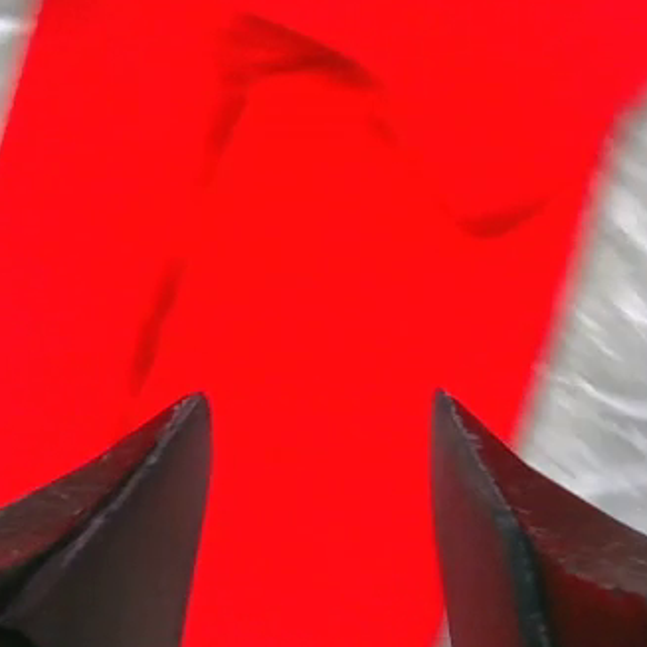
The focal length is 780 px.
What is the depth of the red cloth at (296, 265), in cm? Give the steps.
Actual span ≈ 25.4 cm
Opposite edges: (3, 135), (533, 370)
Apparent span = √((533 − 3)² + (370 − 135)²) = 580 px
Depth = focal length × actual span ÷ apparent span = 780 × 25.4 ÷ 580 = 34.2 cm
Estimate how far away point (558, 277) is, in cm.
30.1
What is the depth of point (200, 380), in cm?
33.7
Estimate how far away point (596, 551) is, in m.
0.076
